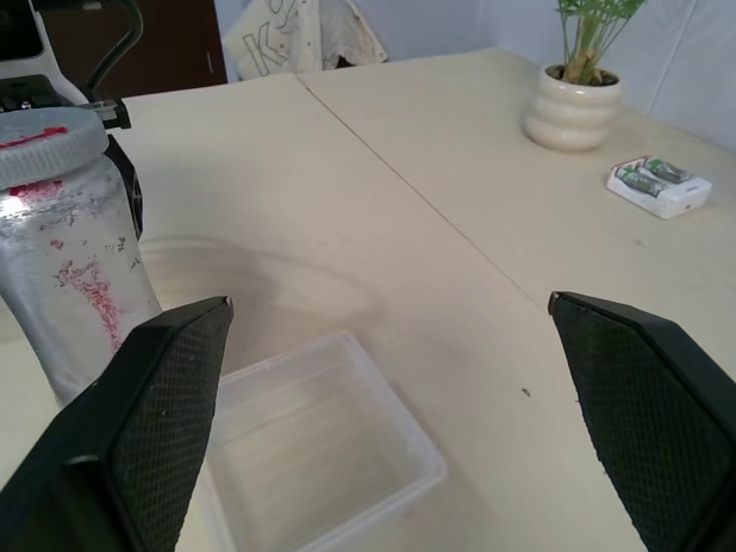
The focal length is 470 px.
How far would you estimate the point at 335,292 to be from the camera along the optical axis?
14.25 inches

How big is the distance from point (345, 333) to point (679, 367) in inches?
10.74

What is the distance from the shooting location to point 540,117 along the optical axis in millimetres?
543

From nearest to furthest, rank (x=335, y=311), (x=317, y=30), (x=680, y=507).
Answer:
1. (x=680, y=507)
2. (x=335, y=311)
3. (x=317, y=30)

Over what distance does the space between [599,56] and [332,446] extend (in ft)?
1.666

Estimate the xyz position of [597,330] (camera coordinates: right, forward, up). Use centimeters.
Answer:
(4.1, 8.5, -1.0)

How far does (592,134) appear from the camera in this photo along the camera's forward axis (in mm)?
528

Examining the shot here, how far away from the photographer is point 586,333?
3.51 inches

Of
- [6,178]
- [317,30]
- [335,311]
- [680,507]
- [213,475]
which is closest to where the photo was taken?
[680,507]

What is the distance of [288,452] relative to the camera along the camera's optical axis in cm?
26.4

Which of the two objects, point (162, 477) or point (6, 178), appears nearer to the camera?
point (162, 477)

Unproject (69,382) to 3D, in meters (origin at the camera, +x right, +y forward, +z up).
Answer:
(-0.108, 0.168, -0.039)

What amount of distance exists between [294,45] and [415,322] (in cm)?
122.9

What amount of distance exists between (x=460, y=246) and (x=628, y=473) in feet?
1.135

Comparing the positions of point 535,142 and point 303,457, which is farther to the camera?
point 535,142

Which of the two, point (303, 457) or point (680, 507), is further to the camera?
point (303, 457)

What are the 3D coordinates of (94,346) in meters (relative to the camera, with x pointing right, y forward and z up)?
(-0.097, 0.164, -0.025)

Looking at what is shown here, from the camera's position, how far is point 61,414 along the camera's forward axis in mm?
60

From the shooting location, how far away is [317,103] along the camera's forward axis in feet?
2.124

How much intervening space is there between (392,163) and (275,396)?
1.032ft

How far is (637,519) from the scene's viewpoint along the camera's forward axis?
0.073m

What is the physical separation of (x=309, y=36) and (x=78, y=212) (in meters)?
1.289

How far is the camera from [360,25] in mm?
1240
